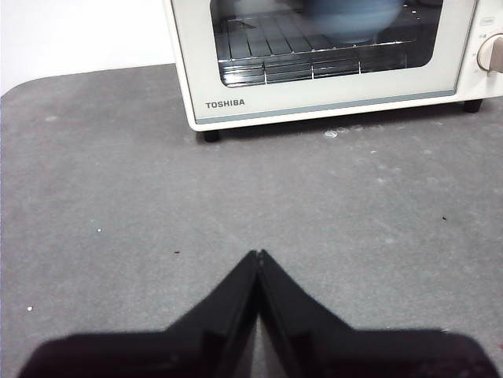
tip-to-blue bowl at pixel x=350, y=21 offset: 0.092m to the right, 0.103m up and 0.292m forward
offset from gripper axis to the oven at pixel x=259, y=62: 0.001m to the right and 0.064m up
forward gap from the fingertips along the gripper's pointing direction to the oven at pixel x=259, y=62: 0.286m
